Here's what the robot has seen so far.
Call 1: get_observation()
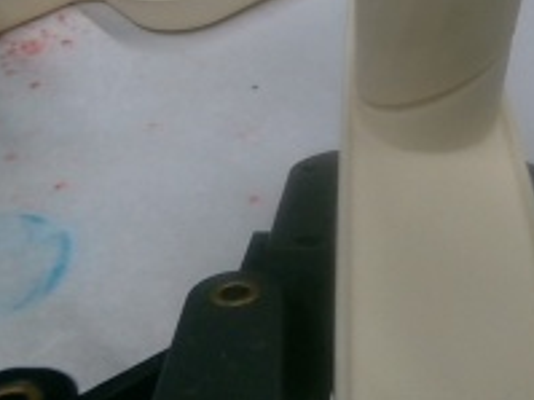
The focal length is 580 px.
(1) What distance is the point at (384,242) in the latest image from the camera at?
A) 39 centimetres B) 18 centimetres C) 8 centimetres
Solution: C
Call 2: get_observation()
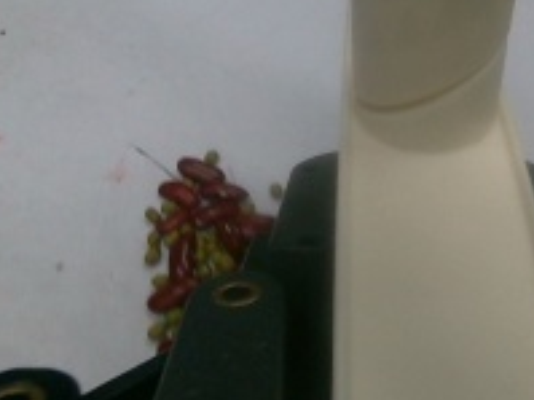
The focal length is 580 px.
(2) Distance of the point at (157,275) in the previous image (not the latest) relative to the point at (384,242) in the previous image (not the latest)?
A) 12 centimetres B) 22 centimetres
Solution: A
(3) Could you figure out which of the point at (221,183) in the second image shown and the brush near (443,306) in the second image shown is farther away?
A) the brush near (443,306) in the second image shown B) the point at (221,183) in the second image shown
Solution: B
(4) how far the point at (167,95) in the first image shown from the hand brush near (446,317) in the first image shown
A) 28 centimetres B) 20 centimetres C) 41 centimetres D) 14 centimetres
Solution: B
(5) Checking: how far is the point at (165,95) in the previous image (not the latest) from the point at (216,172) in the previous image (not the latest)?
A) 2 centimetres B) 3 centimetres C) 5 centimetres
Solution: C
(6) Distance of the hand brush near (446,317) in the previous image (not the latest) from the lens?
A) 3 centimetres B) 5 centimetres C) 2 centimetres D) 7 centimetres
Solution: D
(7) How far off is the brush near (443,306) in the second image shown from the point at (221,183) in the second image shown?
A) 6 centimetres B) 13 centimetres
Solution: B
